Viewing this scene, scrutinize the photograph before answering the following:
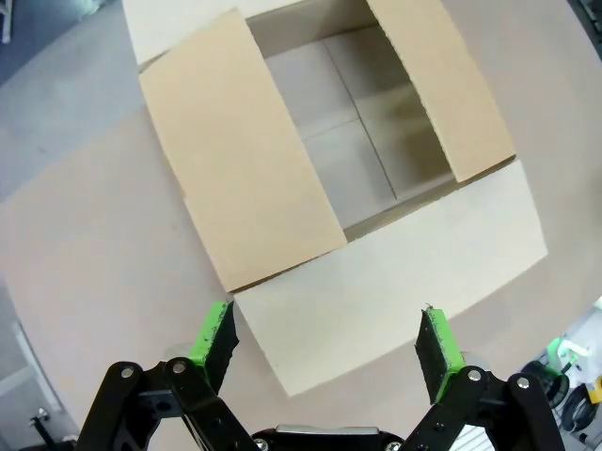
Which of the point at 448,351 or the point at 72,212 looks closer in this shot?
the point at 448,351

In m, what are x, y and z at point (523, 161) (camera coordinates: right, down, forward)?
(0.399, -0.125, 0.513)

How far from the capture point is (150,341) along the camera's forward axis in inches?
15.98

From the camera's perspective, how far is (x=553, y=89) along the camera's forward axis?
0.539 metres

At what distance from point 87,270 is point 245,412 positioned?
291mm

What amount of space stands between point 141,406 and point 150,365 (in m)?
0.373

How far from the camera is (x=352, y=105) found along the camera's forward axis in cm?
45.4

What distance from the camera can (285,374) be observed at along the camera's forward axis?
1.097 ft

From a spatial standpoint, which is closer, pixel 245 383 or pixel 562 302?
pixel 245 383

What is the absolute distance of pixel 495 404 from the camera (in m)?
0.084

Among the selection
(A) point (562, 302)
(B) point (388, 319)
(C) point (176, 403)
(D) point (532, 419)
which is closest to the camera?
(D) point (532, 419)

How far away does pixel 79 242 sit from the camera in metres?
0.391

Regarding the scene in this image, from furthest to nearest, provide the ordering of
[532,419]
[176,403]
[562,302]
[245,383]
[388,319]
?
[562,302] → [245,383] → [388,319] → [176,403] → [532,419]

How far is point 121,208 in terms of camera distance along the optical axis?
403mm

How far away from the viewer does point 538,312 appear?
0.517m

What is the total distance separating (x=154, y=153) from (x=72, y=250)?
0.174m

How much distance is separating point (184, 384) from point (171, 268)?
351mm

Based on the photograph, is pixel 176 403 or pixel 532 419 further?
pixel 176 403

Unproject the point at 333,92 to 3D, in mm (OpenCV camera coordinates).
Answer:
(46, -193, 449)

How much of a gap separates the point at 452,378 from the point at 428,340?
27 millimetres

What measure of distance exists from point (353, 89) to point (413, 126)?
10.1cm

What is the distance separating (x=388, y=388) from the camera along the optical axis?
0.462m

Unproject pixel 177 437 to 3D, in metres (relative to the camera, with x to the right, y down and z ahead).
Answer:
(-0.177, 0.296, 0.404)
